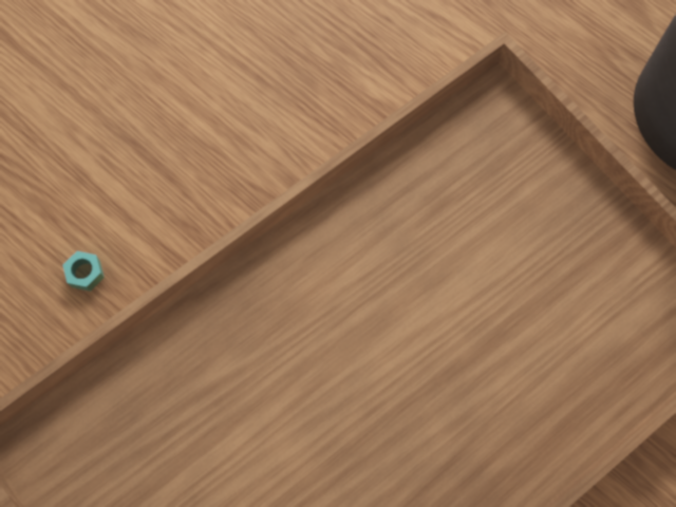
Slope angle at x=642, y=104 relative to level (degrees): 88
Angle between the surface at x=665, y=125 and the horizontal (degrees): 88
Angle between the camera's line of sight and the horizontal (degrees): 72
